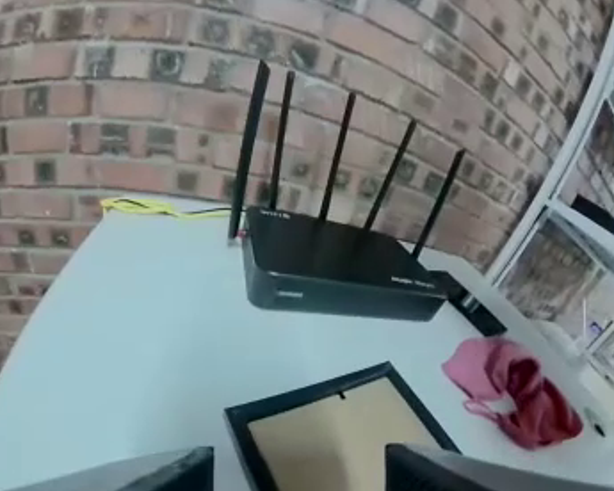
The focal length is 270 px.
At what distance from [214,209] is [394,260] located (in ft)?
0.932

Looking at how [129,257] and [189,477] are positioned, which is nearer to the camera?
[189,477]

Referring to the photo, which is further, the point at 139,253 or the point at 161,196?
the point at 161,196

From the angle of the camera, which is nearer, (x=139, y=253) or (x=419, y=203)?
(x=139, y=253)

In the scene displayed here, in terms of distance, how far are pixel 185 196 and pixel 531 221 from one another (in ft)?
2.735

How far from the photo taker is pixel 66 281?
20.8cm

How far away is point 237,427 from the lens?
0.443 feet

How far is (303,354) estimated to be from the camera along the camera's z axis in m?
0.217

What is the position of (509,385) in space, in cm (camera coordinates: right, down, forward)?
(24.7, 15.2, 24.6)

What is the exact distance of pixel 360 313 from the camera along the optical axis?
0.955 feet

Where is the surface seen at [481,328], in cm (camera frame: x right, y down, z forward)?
(27.5, 11.6, 36.3)

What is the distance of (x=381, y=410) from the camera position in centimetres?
17.5

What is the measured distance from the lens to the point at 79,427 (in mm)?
105

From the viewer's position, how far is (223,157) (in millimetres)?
455

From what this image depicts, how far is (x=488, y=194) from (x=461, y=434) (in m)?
0.635

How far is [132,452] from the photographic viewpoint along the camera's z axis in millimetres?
105

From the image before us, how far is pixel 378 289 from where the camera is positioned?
0.912 feet

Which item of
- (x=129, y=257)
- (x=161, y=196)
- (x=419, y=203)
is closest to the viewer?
(x=129, y=257)

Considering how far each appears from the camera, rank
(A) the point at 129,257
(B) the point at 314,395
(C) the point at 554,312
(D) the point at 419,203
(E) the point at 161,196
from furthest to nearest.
(C) the point at 554,312 > (D) the point at 419,203 > (E) the point at 161,196 > (A) the point at 129,257 > (B) the point at 314,395

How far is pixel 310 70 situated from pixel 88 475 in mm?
520

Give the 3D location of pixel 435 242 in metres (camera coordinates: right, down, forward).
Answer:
(0.328, -0.017, 0.667)

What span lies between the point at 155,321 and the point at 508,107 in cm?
77.0

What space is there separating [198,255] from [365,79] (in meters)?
0.402
